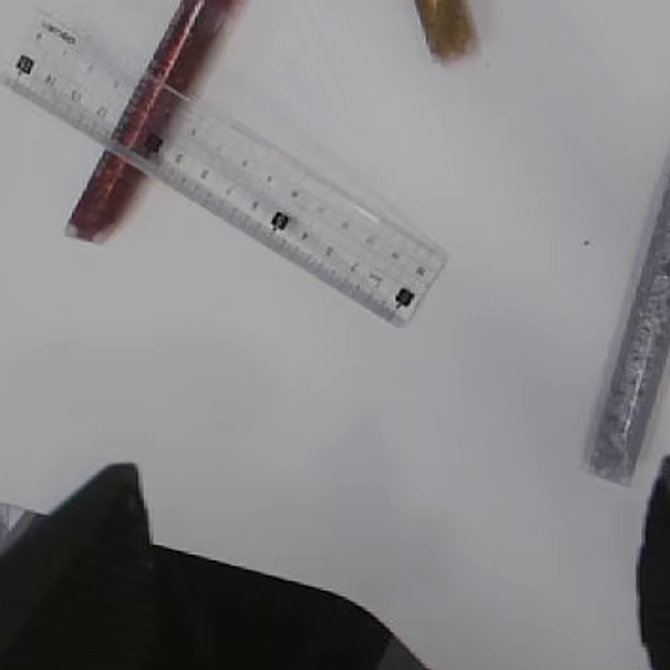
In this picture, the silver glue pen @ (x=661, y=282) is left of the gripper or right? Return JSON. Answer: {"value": "right"}
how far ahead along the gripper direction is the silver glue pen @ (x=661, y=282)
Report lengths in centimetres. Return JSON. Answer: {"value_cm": 16.1}
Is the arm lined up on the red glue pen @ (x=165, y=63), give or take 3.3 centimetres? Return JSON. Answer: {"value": false}
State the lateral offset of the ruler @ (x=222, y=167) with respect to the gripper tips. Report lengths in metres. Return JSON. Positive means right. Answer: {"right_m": -0.053}
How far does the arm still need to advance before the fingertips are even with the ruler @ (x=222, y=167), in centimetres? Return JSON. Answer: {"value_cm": 20.6}
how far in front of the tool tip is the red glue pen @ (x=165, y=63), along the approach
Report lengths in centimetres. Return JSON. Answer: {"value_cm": 21.8}
